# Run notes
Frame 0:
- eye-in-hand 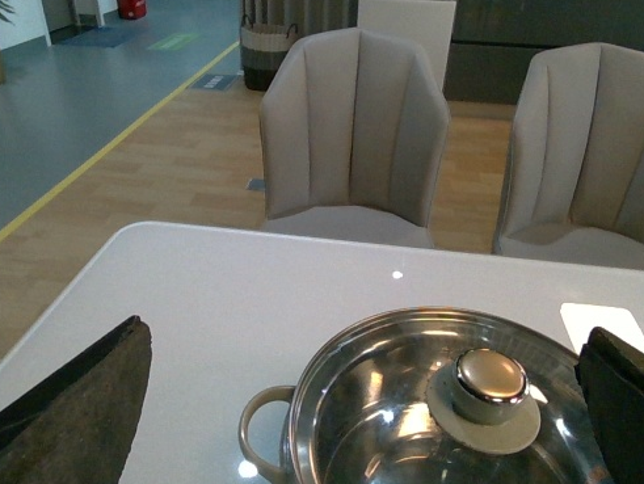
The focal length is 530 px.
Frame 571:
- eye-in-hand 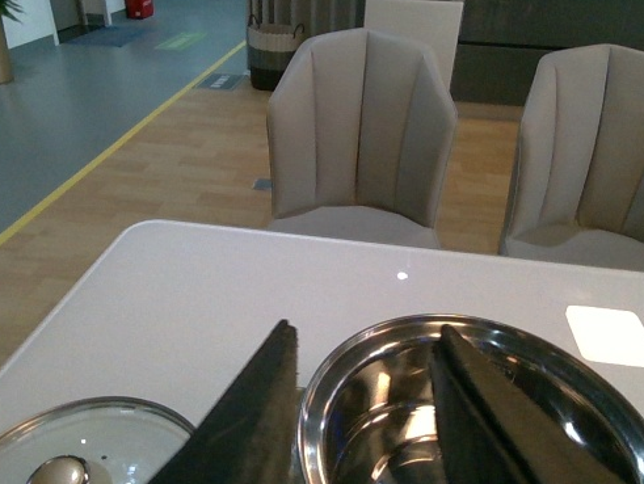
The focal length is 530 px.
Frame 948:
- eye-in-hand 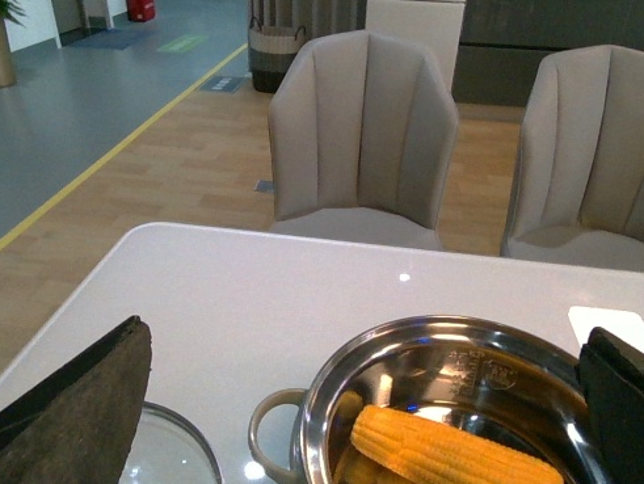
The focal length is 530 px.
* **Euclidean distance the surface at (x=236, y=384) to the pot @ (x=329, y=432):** 22 cm
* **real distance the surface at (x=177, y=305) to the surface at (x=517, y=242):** 99 cm
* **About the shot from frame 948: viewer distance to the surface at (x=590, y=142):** 131 cm
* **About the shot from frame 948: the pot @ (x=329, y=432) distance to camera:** 37 cm
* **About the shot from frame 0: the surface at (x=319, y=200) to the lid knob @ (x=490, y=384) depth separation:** 120 cm
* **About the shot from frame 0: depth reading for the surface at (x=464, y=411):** 32 cm
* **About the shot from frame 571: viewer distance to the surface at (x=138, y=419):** 51 cm
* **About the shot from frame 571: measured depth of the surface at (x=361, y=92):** 137 cm
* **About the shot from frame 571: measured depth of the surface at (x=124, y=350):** 60 cm
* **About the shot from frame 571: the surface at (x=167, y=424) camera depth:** 51 cm
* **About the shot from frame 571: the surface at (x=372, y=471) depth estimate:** 42 cm
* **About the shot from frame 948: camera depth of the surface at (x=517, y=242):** 138 cm
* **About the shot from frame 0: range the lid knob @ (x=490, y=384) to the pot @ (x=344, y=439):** 14 cm
